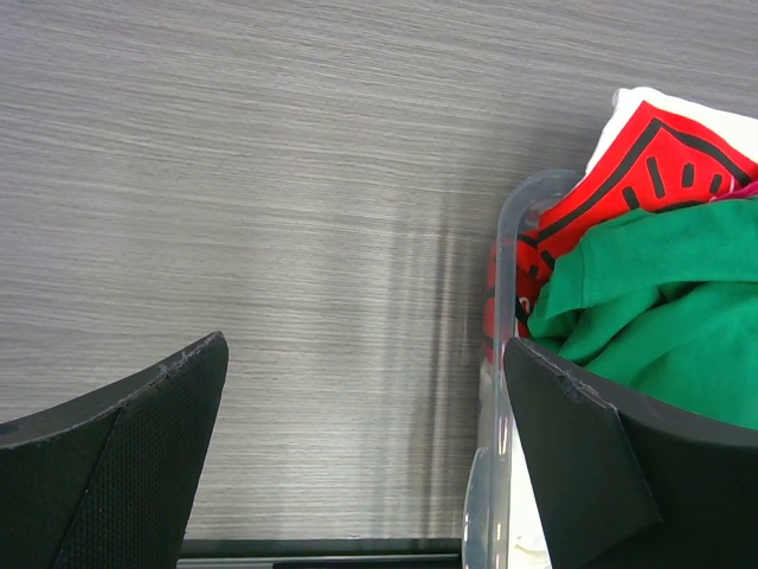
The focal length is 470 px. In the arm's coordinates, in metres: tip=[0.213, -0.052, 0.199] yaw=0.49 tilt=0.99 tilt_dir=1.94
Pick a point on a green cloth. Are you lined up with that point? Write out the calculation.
Green cloth: at (648, 305)
Spot straight below the gripper: (326, 339)
Offset right in the image ≈ 0.166 m
Offset up in the image ≈ 0.019 m
Image right, in the arm's axes = (cos(yaw), sin(yaw)) = (cos(0.49), sin(0.49)) = (0.882, 0.471)
Image up, in the arm's axes = (-sin(yaw), cos(yaw)) = (-0.471, 0.882)
Move = offset right × image right + offset up × image up = 0.166 × (0.882, 0.471) + 0.019 × (-0.471, 0.882) = (0.137, 0.095) m
Target = tip + move = (0.213, -0.052) + (0.137, 0.095) = (0.350, 0.043) m
Distance to move = √(0.137² + 0.095²) = 0.167 m
Lined up (within 0.02 m)? 0.167 ≥ 0.02, so no
